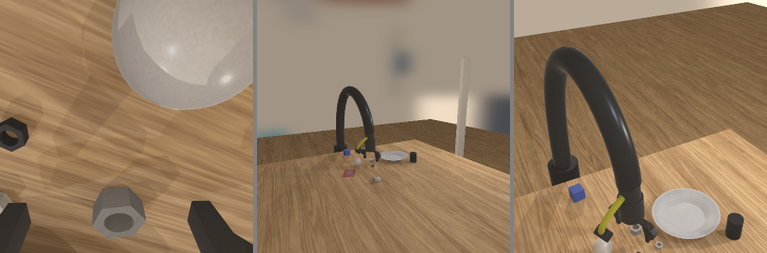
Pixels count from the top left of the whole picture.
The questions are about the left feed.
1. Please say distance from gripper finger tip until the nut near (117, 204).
0.8 cm
